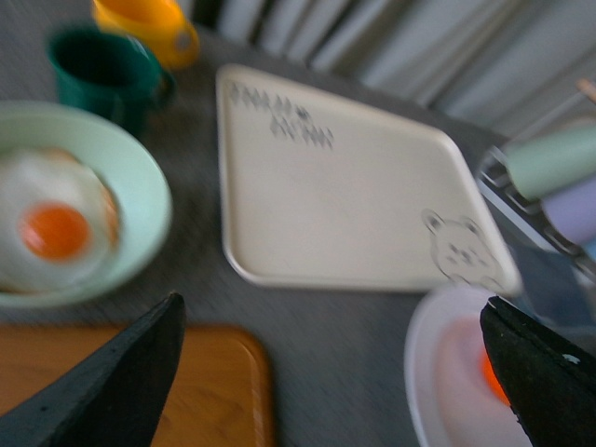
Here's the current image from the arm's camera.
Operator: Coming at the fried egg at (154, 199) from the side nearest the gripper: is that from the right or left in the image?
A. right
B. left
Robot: A.
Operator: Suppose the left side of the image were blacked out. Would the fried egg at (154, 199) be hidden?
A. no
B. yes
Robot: B.
